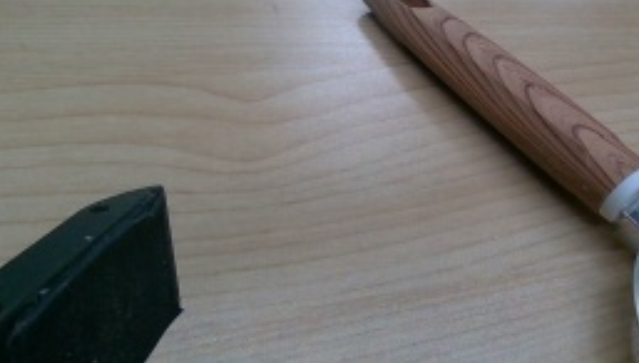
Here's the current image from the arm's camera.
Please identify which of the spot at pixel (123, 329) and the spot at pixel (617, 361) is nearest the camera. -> The spot at pixel (123, 329) is nearer.
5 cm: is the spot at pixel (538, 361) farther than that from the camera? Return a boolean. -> True
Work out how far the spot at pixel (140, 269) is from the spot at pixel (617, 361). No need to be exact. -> Roughly 11 cm.
